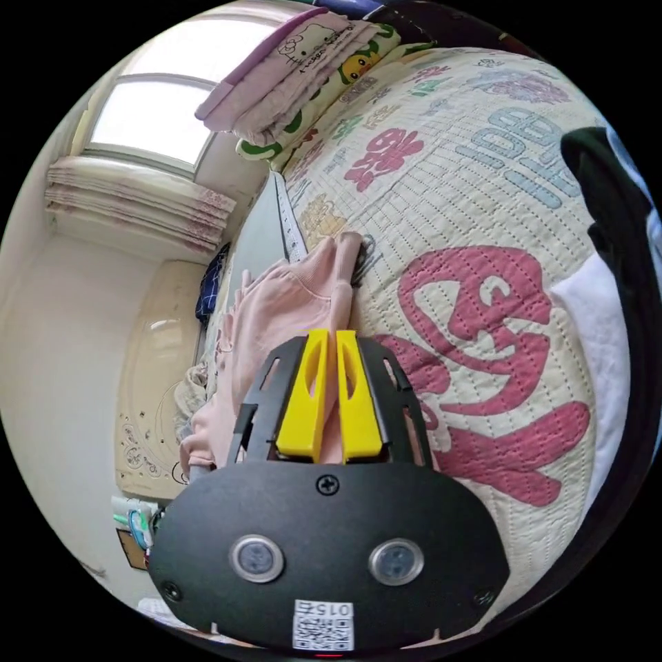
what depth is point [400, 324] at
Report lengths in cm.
16.4 cm
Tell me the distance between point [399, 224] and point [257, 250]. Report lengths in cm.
50.5 cm
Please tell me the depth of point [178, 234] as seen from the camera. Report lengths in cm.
128.3 cm
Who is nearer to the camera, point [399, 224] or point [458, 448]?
point [458, 448]
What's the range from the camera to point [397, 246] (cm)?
17.8 cm
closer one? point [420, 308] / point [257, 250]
point [420, 308]
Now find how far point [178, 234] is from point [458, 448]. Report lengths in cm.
209.1 cm
